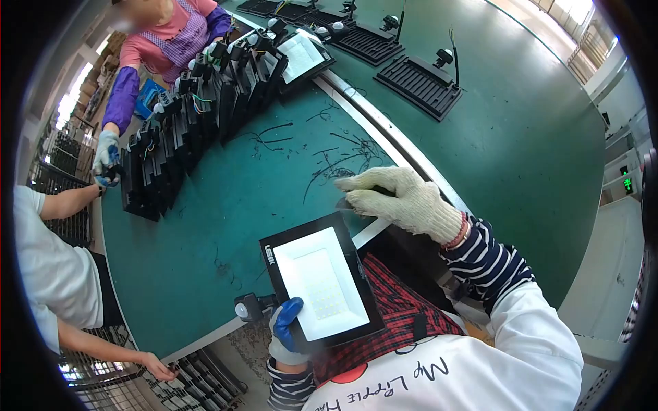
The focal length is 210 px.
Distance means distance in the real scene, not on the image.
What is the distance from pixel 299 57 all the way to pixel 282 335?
21.20 inches

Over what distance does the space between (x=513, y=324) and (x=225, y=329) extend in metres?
0.488

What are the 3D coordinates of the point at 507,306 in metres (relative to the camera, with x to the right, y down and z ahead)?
(0.237, 0.146, 0.197)

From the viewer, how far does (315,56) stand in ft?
1.228

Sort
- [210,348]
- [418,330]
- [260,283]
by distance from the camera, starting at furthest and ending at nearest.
[210,348], [260,283], [418,330]

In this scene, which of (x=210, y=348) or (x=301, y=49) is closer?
(x=301, y=49)

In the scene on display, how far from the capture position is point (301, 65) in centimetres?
38.4

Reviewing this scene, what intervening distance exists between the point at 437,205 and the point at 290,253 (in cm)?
21.6

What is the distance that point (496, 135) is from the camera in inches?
14.74

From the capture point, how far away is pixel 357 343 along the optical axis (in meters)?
0.336

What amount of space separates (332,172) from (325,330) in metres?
0.259

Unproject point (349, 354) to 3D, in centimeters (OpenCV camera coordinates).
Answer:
(2.1, 28.2, 31.8)

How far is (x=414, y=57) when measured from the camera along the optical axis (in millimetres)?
413

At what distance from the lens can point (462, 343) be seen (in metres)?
0.194

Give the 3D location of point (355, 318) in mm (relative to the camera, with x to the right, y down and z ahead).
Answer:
(24, 162, 265)

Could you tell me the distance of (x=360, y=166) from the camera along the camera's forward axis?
1.204ft

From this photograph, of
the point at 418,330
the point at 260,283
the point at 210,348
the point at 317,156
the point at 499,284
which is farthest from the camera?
the point at 210,348

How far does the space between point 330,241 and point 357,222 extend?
0.058m

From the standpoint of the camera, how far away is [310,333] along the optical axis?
257 mm

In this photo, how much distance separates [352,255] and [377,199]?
0.289ft

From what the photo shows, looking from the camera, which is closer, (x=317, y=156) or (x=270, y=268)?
(x=270, y=268)

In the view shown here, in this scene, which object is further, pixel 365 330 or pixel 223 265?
pixel 223 265

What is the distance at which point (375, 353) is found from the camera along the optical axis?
0.918ft
